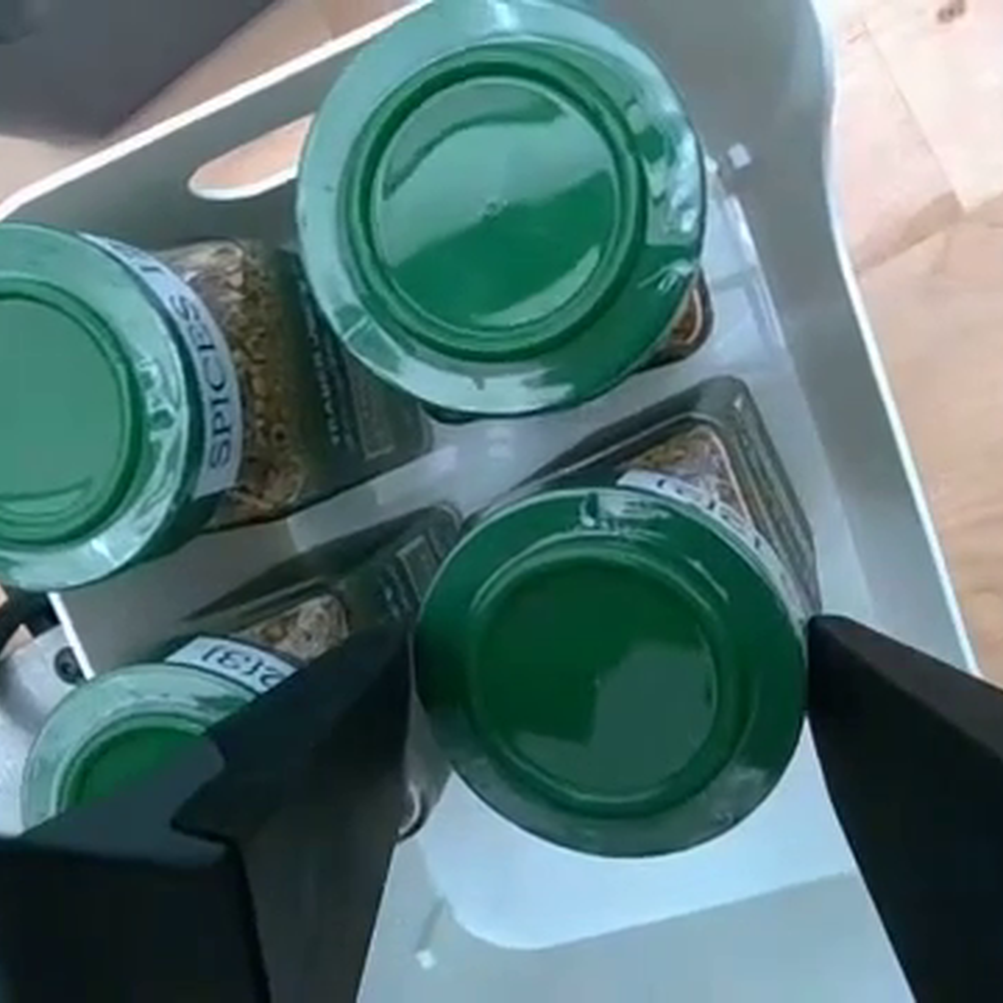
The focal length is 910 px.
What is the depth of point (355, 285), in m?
0.096
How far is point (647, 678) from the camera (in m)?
0.094
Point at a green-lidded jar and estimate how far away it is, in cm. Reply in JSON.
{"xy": [123, 402], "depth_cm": 10.3}
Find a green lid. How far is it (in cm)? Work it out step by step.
Location: (500, 165)
Edges: (299, 207), (703, 207)
Apparent size = 703 - 299 = 404 px
True size ~ 4.2 cm
Depth = focal length * true size / apparent size = 910 * 4.2 / 404 = 9.5 cm
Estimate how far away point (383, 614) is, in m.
0.146
